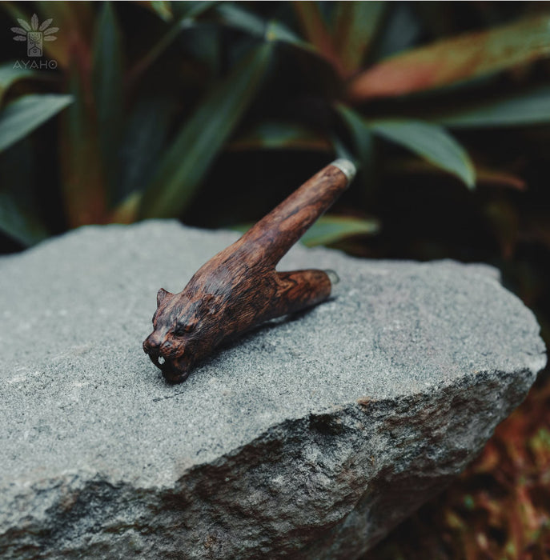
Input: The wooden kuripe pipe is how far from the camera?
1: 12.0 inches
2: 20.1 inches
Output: 1: 12.0 inches
